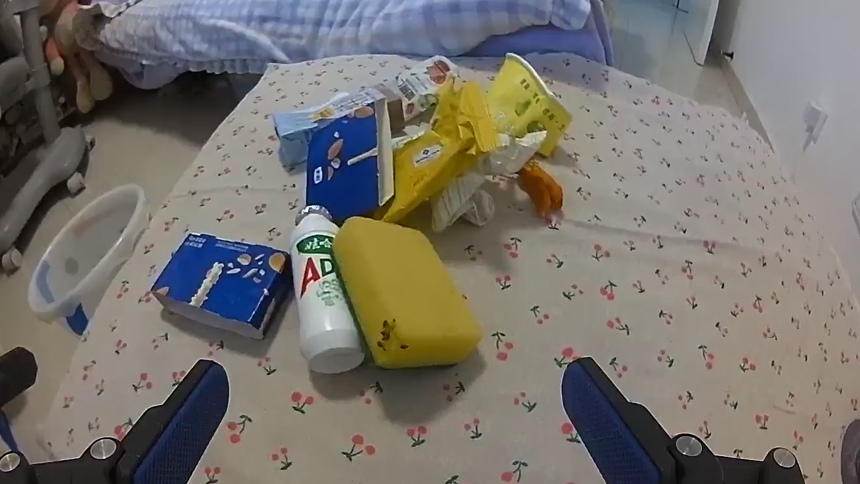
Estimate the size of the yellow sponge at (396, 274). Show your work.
Physical size ≈ 9.0 cm
Endpoints: (372, 219), (436, 365)
Apparent size = √((436 - 372)² + (365 - 219)²) = 159 px
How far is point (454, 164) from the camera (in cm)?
24.6
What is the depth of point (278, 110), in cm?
44.4
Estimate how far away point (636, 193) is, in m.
0.314
